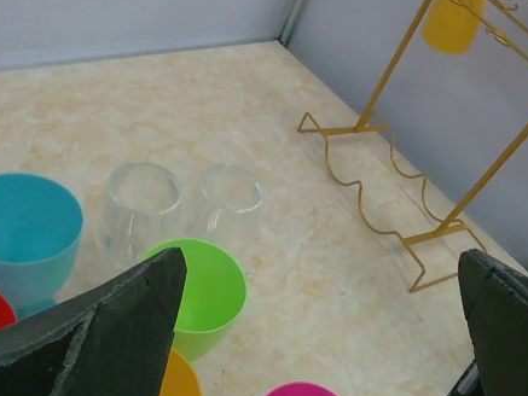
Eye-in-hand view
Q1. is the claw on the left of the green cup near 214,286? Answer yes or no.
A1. no

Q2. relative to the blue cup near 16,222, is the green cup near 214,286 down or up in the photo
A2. down

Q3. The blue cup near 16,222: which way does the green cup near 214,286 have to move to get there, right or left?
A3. left

